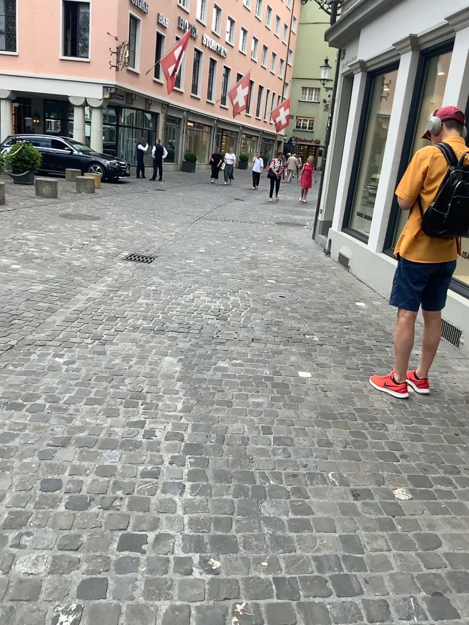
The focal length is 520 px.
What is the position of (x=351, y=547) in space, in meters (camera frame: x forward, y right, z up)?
(1.91, 0.43, -0.89)

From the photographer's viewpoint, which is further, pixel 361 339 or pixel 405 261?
pixel 361 339

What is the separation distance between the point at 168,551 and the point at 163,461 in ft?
1.84

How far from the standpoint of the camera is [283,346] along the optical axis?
12.8 feet

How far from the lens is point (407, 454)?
2557 mm

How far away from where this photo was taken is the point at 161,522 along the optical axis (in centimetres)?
197

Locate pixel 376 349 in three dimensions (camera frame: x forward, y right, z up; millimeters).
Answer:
(4027, 1103, -336)

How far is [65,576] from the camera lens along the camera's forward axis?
1681 millimetres

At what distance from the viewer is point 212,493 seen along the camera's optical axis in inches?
85.1

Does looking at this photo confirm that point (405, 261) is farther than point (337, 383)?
No

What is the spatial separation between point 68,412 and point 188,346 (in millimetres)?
1232

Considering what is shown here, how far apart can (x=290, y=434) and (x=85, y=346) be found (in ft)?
5.49

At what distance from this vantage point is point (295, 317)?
15.2 feet

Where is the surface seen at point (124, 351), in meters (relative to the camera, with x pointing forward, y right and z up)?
(3.60, -0.75, -0.32)

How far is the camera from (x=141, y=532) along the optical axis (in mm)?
1906

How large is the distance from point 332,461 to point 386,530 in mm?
471

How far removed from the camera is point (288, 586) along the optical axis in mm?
1718

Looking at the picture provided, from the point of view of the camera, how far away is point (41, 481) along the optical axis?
2135 mm

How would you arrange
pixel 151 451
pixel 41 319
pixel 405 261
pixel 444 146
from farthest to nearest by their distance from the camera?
pixel 41 319 → pixel 405 261 → pixel 444 146 → pixel 151 451

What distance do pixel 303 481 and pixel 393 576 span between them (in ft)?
1.89

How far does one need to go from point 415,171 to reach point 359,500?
181 cm

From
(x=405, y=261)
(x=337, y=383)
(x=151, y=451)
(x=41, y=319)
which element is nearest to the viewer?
(x=151, y=451)
